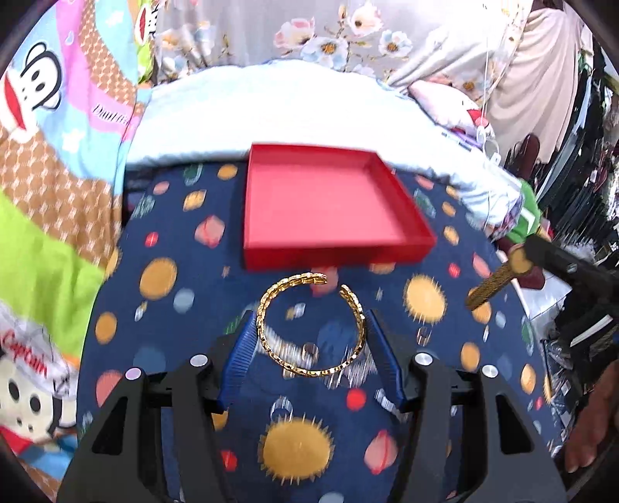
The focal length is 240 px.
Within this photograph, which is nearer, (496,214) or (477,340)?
(477,340)

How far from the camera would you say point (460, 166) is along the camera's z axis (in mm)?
547

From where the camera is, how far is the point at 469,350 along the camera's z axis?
9.56 inches

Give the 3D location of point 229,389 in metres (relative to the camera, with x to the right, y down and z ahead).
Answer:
(-0.029, 0.049, 0.072)

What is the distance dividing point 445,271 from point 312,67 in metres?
1.049

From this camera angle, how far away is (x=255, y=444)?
15.8 centimetres

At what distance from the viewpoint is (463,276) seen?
32.3 centimetres

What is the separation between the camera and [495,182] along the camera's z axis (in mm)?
574

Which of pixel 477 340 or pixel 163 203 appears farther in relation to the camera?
pixel 163 203

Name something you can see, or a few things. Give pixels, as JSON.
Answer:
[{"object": "gold chain bangle", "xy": [270, 294]}]

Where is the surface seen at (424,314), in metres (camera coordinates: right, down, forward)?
(0.147, 0.081, 0.271)

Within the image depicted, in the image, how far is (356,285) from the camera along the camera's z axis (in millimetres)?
285

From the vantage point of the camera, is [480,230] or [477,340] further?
[480,230]

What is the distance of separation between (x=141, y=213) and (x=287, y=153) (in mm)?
276

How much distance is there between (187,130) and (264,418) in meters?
0.514

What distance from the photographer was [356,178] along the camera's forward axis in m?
0.434

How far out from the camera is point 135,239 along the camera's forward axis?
275mm

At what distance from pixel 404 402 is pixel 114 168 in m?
0.506
